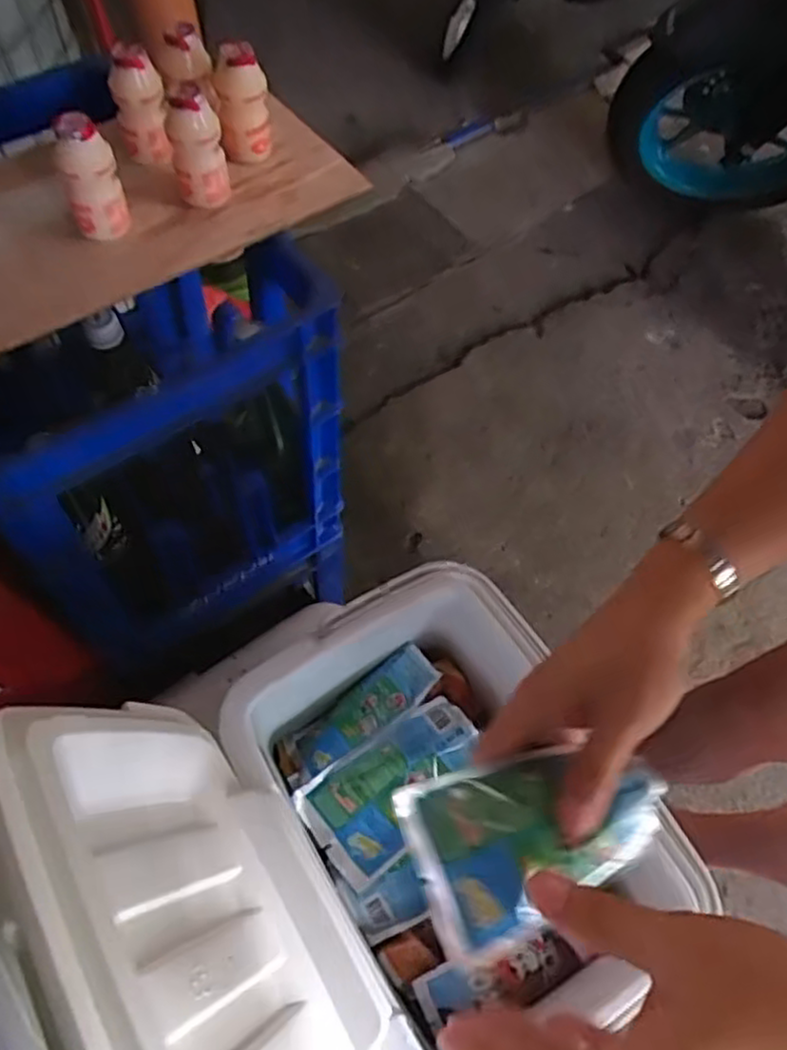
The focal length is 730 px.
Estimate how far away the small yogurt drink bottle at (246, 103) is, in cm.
59.2
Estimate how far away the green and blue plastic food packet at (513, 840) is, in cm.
36.1
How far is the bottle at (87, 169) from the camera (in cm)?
53.2
